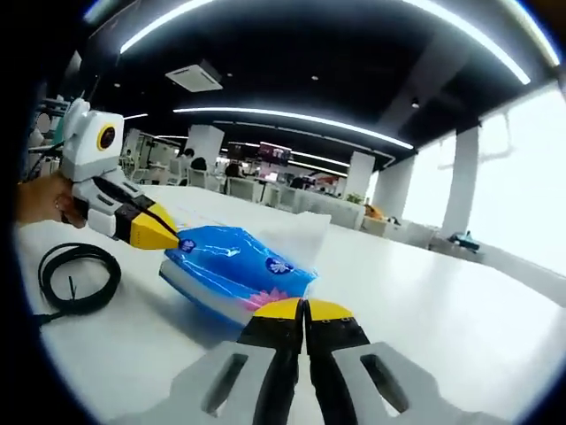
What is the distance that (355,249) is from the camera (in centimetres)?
59.5

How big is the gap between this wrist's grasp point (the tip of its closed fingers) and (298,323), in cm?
4.6

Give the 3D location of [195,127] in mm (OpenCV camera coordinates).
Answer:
(-2914, -2456, 4253)

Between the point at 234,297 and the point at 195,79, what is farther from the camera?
the point at 195,79

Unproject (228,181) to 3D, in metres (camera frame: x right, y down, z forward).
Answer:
(-1.030, -0.496, 2.580)

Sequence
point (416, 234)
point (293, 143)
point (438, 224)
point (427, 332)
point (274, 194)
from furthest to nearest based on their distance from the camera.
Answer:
point (293, 143) > point (274, 194) > point (438, 224) > point (416, 234) > point (427, 332)

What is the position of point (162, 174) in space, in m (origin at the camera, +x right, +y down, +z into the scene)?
(-2.856, -0.857, 3.093)

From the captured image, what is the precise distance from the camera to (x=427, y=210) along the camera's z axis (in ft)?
9.18

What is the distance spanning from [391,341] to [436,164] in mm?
3747

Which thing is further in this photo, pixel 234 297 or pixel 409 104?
pixel 409 104

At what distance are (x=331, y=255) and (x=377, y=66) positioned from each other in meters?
3.08

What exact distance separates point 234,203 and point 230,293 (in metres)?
0.82

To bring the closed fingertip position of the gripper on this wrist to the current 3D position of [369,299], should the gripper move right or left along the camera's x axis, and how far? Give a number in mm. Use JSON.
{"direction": "right", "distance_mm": 104}

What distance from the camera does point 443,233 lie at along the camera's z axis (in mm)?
2193

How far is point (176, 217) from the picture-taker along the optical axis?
0.43m

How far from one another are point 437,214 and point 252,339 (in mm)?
3319

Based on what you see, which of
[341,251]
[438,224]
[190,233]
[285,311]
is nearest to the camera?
[285,311]

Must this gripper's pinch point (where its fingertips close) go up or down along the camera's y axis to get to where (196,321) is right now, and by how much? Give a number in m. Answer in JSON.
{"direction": "down", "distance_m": 0.047}

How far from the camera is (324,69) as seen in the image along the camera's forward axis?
8.181 feet

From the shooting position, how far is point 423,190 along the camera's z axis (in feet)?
10.12

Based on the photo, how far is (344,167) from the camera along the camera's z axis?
5.25 meters

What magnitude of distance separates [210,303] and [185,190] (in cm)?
95.1

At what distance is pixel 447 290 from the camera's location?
0.35 meters

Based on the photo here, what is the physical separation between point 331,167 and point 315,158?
0.52m

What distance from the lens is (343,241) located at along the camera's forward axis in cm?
67.1

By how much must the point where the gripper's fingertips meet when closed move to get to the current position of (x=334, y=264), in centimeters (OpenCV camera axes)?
(6.8, 5.4, 28.4)
